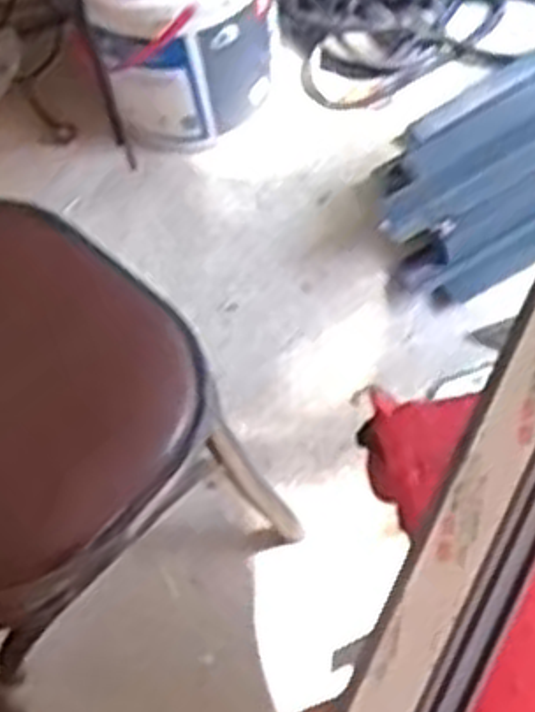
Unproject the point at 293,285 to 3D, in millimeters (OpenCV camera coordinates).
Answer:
(37, -102, 1754)

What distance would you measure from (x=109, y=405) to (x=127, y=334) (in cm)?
6.9

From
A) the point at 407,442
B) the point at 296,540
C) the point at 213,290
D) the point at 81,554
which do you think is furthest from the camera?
the point at 213,290

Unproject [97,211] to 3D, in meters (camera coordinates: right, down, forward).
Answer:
(-0.252, -0.216, 1.813)

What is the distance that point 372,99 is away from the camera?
1895mm

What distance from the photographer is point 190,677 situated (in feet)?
4.953

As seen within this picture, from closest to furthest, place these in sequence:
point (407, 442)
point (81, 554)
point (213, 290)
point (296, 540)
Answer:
point (407, 442), point (81, 554), point (296, 540), point (213, 290)

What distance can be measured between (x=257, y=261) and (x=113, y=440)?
0.666 m

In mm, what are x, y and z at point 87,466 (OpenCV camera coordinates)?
(-171, 104, 1175)

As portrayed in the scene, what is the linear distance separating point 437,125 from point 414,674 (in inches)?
52.09

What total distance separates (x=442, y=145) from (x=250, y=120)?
0.342 m

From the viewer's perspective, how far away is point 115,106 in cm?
176.7

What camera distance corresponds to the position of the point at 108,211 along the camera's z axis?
181.3 centimetres

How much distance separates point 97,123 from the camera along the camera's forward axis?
1813mm

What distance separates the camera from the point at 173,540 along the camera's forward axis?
5.048 ft

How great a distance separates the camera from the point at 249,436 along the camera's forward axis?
5.371 feet

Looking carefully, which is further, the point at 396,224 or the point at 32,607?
the point at 396,224

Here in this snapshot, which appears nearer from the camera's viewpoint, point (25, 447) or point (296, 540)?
point (25, 447)

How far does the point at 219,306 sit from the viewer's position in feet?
5.718

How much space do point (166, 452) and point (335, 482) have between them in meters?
0.548

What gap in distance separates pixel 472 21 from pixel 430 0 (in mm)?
79

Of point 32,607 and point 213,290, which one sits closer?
point 32,607

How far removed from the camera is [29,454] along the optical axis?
1192 millimetres
